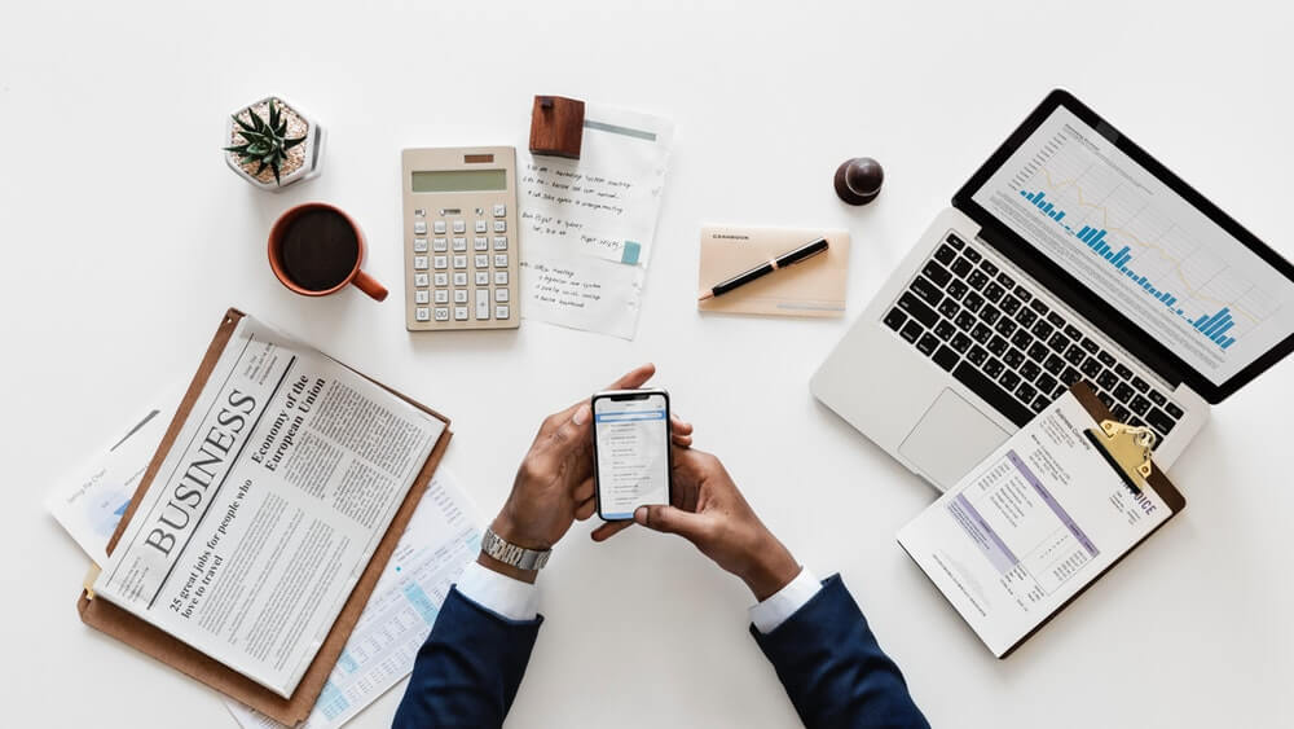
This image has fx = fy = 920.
the invoice document z distance from camera (inches) = 33.3
est. distance the newspaper at pixel 268,506 to the laptop keyboard at pixel 1013,341 (inches) = 28.1
estimated depth of the spot at 597,7 (inches) = 34.8
the laptop keyboard distance to camera (inches) = 33.1
the newspaper at pixel 268,506 distance from viewpoint (inches) = 34.5
depth to the paper with notes at pixel 593,223 (inches) = 34.8
3D dist the invoice document at pixel 1030,527 to the brown clipboard at pixel 1140,482 (inches) = 4.0
estimated 3D distance, the paper with notes at pixel 593,223 to the spot at 93,574 (inches) = 22.9
